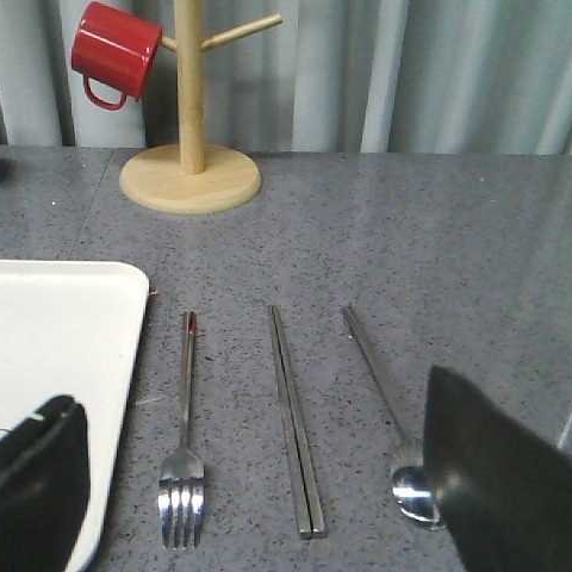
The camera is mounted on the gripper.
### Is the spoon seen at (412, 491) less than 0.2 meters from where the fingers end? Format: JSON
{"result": false}

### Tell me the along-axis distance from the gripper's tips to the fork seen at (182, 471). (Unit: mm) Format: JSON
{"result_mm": 163}

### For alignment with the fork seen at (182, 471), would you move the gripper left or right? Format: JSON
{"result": "left"}

